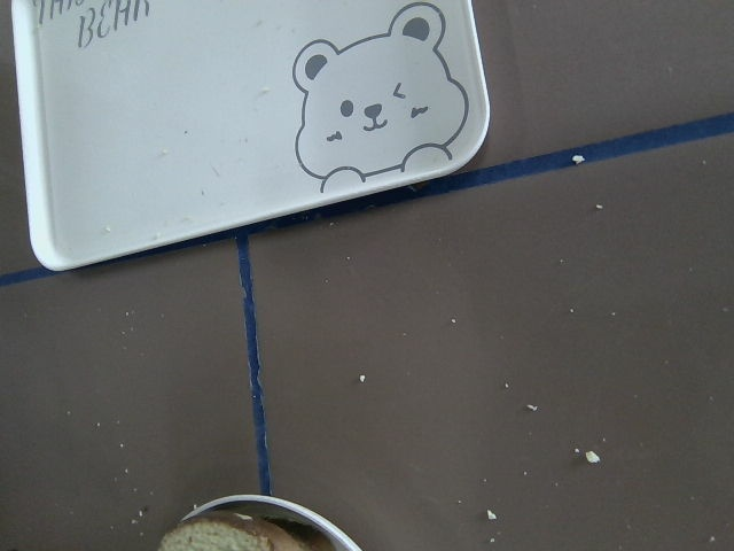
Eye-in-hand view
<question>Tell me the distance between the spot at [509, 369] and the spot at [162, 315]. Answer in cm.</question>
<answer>25.7 centimeters</answer>
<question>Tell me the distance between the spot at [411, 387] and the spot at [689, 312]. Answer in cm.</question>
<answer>15.6 centimeters</answer>
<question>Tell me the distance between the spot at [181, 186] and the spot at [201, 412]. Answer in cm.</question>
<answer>16.7 centimeters</answer>
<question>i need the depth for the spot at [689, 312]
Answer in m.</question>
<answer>0.270 meters</answer>
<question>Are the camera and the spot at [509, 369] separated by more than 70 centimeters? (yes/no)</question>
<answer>no</answer>
